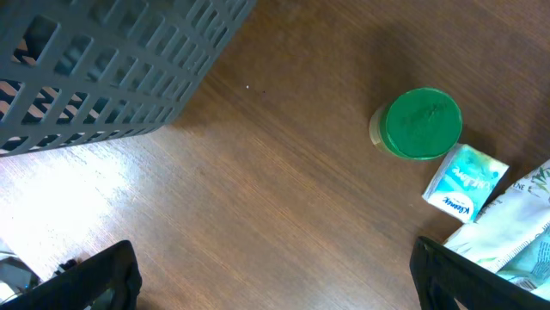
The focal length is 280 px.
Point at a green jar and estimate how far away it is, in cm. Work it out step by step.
Position in the image: (415, 128)
Opposite edges: (415, 89), (415, 159)
Apparent span = 159 - 89 = 70 px
Physical span ≈ 6.3 cm
Depth = focal length × physical span / apparent span = 280 × 6.3 / 70 = 25.2 cm
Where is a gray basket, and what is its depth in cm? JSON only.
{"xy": [107, 59], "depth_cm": 18.6}
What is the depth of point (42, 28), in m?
0.139
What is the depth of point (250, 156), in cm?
36.3
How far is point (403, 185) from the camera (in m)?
0.337
